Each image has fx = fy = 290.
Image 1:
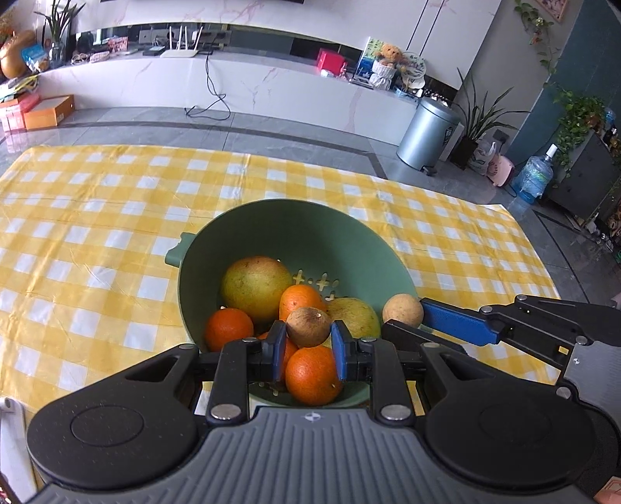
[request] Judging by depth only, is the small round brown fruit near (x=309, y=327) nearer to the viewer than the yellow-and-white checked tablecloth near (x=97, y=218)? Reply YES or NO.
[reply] YES
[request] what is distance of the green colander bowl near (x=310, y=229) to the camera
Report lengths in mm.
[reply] Roughly 296 mm.
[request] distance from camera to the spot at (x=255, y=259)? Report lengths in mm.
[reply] It's 251 mm away.
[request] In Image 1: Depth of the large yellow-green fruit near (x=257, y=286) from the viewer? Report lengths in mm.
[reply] Estimated at 236 mm.
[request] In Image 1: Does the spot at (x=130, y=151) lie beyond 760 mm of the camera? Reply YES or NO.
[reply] NO
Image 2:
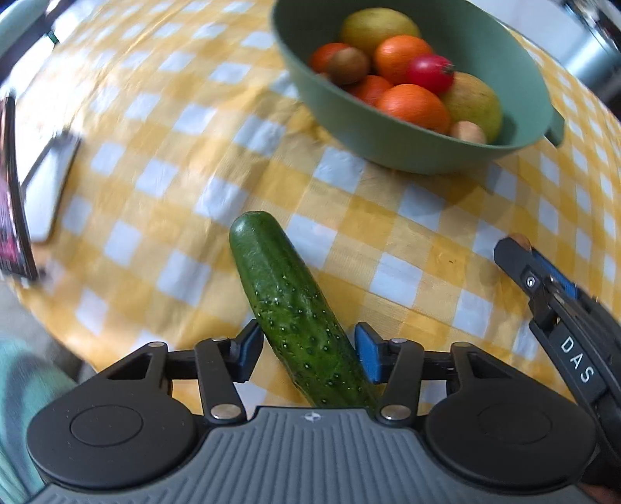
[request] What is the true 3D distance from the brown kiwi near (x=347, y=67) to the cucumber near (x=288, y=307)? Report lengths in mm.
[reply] It's about 144 mm.
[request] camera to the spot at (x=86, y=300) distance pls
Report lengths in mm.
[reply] 167 mm.
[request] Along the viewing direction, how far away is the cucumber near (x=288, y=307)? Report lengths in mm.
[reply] That's 127 mm.
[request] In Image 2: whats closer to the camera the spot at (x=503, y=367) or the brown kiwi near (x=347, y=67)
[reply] The spot at (x=503, y=367), it seems.
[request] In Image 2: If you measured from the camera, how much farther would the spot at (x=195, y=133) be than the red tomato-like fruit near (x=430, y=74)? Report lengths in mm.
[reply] I'd say 63 mm.
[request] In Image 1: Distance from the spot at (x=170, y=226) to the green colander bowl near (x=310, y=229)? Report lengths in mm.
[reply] About 170 mm.
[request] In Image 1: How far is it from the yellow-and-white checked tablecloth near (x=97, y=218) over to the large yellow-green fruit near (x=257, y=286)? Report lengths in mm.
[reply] My estimate is 246 mm.
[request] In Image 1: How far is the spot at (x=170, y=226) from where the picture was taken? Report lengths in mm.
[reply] It's roughly 318 mm from the lens.
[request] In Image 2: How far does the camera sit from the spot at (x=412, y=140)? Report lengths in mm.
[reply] Around 122 mm.
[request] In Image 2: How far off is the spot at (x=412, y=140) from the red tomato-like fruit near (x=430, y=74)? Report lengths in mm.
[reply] Best guess: 54 mm.
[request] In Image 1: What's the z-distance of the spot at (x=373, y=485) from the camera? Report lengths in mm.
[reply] Looks like 40 mm.
